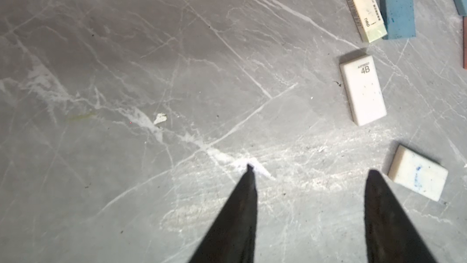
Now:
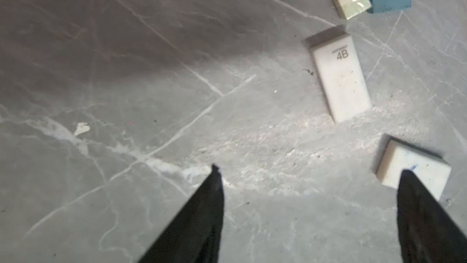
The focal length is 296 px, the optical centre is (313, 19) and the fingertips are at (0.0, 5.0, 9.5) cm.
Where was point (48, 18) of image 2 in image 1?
[148, 27]
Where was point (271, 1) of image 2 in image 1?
[312, 26]
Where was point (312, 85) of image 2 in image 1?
[340, 94]
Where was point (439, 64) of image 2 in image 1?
[436, 84]
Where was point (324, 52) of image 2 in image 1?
[351, 67]
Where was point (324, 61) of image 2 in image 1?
[351, 74]
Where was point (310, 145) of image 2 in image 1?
[336, 145]
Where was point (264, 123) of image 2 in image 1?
[301, 124]
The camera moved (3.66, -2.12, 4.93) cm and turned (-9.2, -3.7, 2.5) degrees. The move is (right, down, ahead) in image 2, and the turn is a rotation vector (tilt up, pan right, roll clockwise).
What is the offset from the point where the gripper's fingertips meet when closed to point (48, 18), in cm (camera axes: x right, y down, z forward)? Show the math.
Match in image 1: (148, 27)
Lens distortion: small
Without the rotation = (148, 27) rotated by (9.2, 3.7, -2.5) degrees = (171, -14)
Shift in x = 171 − 48 = 123 px
Pixels from centre = 171 − 313 = -142 px
Depth = (focal length × move right − pixels from centre × move ahead) / shift = (296 × 3.66 − (-142) × 4.93) / 123 = (1083.36 − (-700.06)) / 123 = 1783.42 / 123 = 14.5 cm
Right of the camera = (x − centre x) × depth / focal length = (48 − 313) × 14.5 / 296 = -13.0 cm
Down from the camera = (y − centre y) × depth / focal length = (18 − 19) × 14.5 / 296 = 0.0 cm
Offset = (right, down, depth) − fingertips = (-13.0, 0.0, 14.5) − (0.0, 5.0, 9.5) = (-13.0, -5.0, 5.0) cm
Between the fingers? no
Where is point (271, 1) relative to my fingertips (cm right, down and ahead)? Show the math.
Match in image 1: (312, 26)
Lens distortion: small
Without the rotation = (312, 26) rotated by (9.2, 3.7, -2.5) degrees = (331, -22)
Shift in x = 331 − 271 = 60 px
Pixels from centre = 331 − 313 = 18 px
Depth = (focal length × move right − pixels from centre × move ahead) / shift = (296 × 3.66 − 18 × 4.93) / 60 = (1083.36 − 88.74) / 60 = 994.62 / 60 = 16.6 cm
Right of the camera = (x − centre x) × depth / focal length = (271 − 313) × 16.6 / 296 = -2.4 cm
Down from the camera = (y − centre y) × depth / focal length = (1 − 19) × 16.6 / 296 = -1.0 cm
Offset = (right, down, depth) − fingertips = (-2.4, -1.0, 16.6) − (0.0, 5.0, 9.5) = (-2.4, -6.0, 7.1) cm
Between the fingers? no
